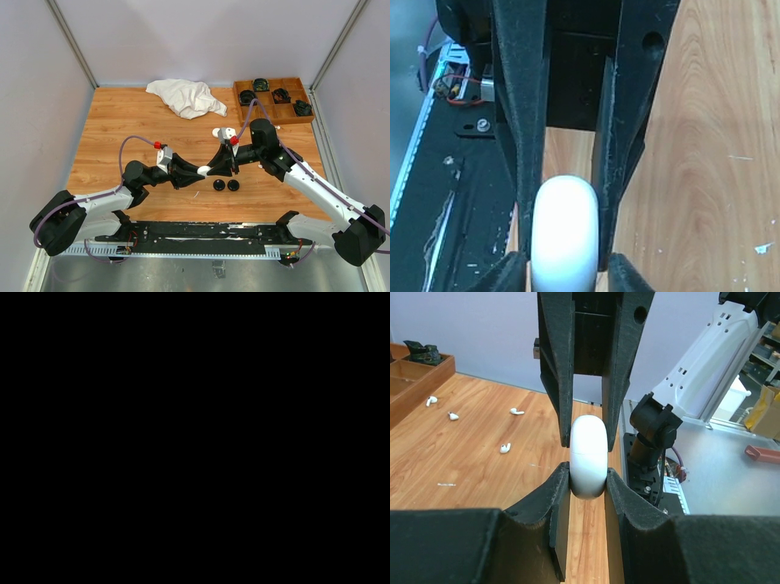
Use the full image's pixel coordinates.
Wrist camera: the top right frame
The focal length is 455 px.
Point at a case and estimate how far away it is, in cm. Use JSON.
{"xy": [567, 234], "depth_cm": 13.3}
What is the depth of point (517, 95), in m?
0.155
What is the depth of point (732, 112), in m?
0.456
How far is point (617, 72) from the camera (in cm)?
15.7
